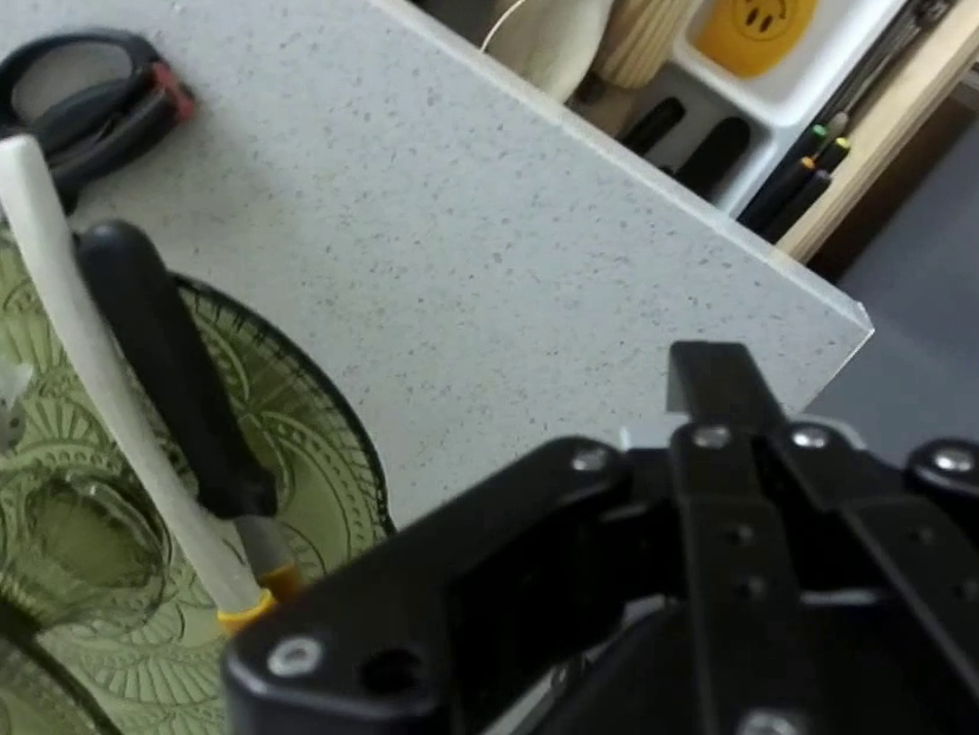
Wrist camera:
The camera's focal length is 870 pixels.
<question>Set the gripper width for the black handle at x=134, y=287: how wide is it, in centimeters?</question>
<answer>2.8 cm</answer>
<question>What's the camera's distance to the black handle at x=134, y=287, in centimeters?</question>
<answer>32.2 cm</answer>
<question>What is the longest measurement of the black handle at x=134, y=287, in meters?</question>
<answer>0.132 m</answer>
